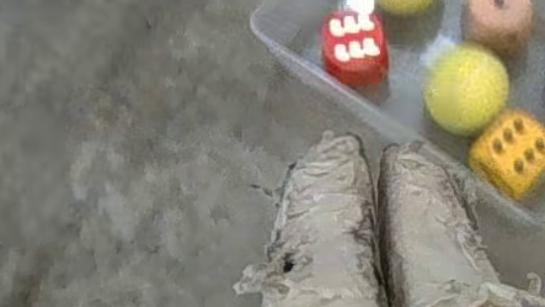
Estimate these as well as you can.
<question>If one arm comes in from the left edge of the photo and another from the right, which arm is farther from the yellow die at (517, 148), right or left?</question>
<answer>left</answer>
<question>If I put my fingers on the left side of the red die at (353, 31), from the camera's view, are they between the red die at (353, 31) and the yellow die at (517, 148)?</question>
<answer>no</answer>
